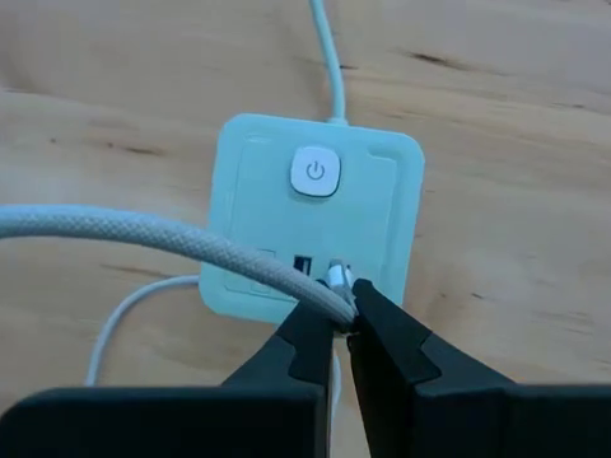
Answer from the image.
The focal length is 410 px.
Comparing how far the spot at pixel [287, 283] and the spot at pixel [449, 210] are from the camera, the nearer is the spot at pixel [287, 283].
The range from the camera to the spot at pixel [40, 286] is 9.1 inches.
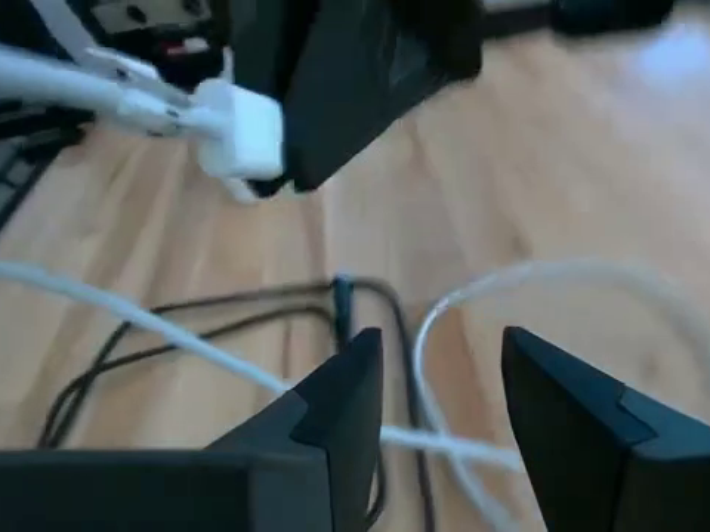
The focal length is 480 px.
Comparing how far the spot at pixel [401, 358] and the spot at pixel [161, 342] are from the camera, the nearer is the spot at pixel [401, 358].
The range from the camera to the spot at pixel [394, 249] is 12.4 inches.
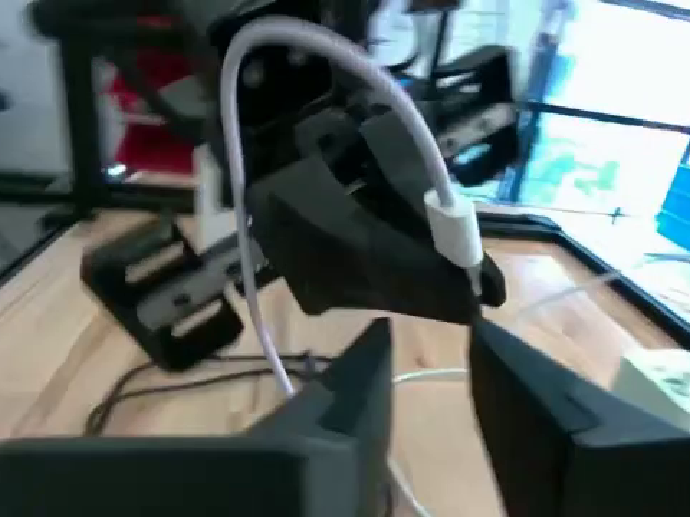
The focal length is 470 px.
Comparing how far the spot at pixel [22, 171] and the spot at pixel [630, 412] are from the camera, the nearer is the spot at pixel [630, 412].
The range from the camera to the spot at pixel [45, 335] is 16.3 inches.
